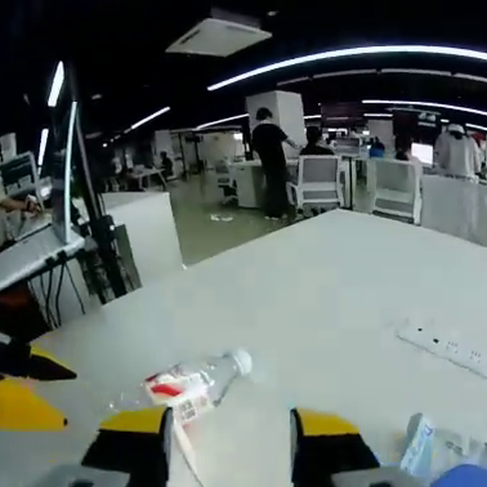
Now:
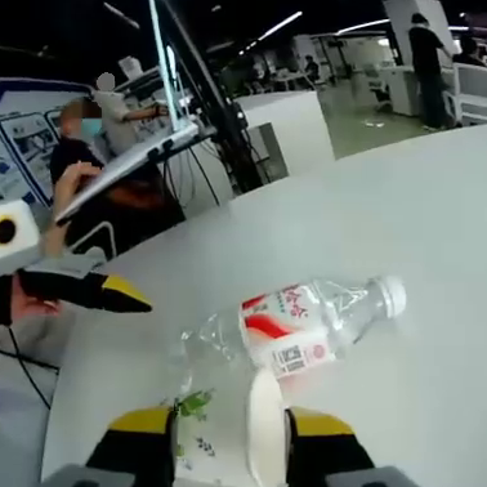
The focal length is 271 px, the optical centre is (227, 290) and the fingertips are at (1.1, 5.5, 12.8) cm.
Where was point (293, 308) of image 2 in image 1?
[181, 376]
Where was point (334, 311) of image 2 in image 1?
[206, 375]
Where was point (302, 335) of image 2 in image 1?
[190, 392]
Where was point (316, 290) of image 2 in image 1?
[192, 364]
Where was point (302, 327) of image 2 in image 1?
[189, 387]
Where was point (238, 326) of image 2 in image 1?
[147, 393]
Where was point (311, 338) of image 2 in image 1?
[196, 393]
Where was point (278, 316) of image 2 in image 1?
[173, 382]
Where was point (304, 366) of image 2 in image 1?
[195, 414]
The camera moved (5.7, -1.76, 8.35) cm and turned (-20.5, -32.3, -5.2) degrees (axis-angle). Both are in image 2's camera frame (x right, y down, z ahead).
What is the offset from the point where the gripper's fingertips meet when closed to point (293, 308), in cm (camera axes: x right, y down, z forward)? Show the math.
Same point in image 1: (181, 376)
Lens distortion: too large to triangulate
Estimated depth ≈ 16.4 cm
Right of the camera = (x - centre x) * depth / focal length = (293 - 227) * 16.4 / 271 = 4.0 cm
Down from the camera = (y - centre y) * depth / focal length = (308 - 290) * 16.4 / 271 = 1.1 cm
From the fingertips = (right, down, depth) - fingertips = (4.0, 1.1, 16.4) - (1.1, 5.5, 12.8) = (2.9, -4.4, 3.6) cm
Would the fingertips close on that exact spot? no
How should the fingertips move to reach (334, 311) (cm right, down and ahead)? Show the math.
Same point in image 1: (206, 375)
Lens distortion: too large to triangulate
Estimated depth ≈ 15.9 cm
Right of the camera ≈ 6.7 cm
Down from the camera ≈ 1.3 cm
From the fingertips = (right, down, depth) - fingertips = (6.7, 1.3, 15.9) - (1.1, 5.5, 12.8) = (5.6, -4.2, 3.1) cm
Would the fingertips close on that exact spot? no
